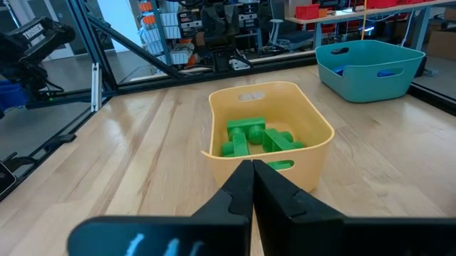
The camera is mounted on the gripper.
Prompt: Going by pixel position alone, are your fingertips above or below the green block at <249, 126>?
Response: The fingertips appear below the green block at <249, 126> in the photo.

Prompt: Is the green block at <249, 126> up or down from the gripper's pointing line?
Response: For pointing at the green block at <249, 126>, the required vertical shift in gripper coordinates is down.

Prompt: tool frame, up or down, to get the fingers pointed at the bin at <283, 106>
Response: To aim directly at the bin at <283, 106>, the end effector must shift, in its own frame, down.

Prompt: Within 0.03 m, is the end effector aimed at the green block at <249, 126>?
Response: Nope

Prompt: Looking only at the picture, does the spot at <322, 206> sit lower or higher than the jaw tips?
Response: The spot at <322, 206> is lower in the picture.

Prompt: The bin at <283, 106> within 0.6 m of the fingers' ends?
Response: Yep

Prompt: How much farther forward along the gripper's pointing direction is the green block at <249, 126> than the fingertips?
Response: Along where the gripper points, the separation between its tips and the green block at <249, 126> is 0.243 m.

